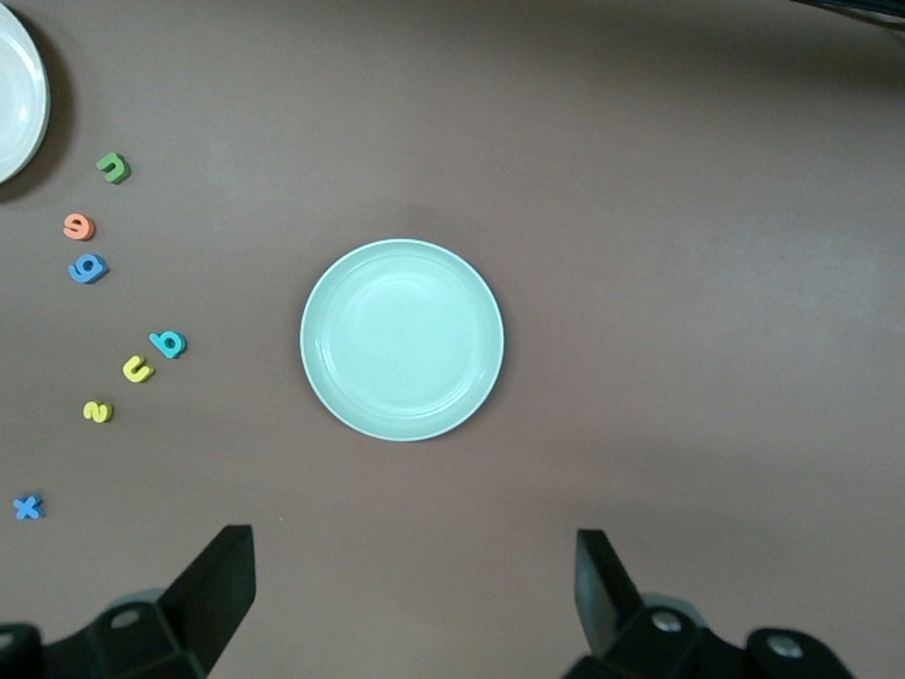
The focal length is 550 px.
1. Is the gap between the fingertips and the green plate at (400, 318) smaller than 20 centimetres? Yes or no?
No.
